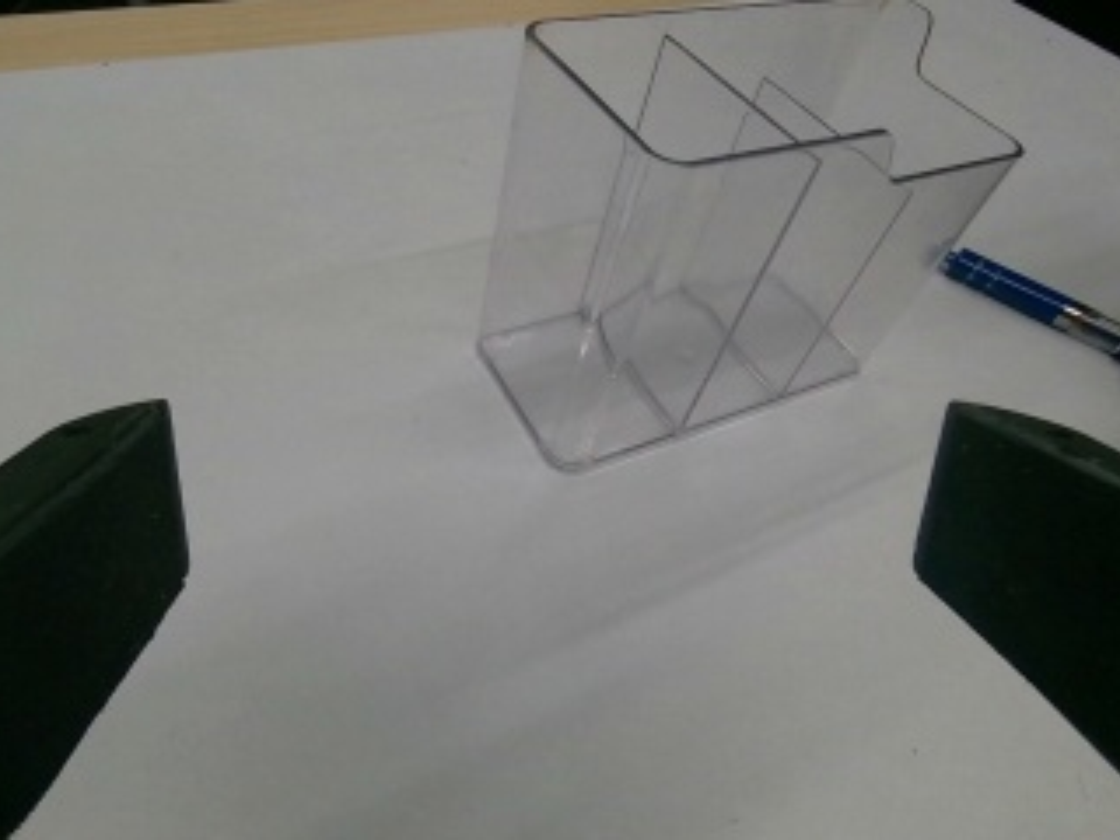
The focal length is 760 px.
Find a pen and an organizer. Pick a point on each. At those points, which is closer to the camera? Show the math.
Pen: at (971, 271), depth ~ 30.4 cm
Organizer: at (754, 176), depth ~ 15.4 cm
Compare the depths: 15.4 < 30.4
Closer to the camera: organizer
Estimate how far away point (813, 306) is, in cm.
20.9
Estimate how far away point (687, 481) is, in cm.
22.5
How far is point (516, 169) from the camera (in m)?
0.193
